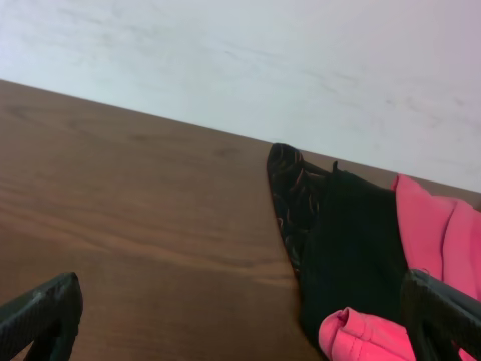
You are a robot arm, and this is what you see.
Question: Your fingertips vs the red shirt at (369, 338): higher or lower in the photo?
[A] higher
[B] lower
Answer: A

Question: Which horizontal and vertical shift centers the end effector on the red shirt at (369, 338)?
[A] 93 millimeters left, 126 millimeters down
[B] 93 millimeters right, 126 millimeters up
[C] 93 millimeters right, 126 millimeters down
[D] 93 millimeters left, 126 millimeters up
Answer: C

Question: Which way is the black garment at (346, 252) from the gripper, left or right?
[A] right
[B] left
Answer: A

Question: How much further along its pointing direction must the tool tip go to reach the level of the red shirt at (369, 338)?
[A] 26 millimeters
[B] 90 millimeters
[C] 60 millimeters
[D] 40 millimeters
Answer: B

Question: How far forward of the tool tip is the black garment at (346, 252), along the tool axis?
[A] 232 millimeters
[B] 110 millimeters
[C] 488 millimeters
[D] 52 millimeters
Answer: A

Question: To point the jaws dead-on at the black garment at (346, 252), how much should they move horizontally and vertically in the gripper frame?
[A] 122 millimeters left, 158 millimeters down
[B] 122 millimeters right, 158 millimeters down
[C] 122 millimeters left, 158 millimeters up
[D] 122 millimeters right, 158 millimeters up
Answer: B

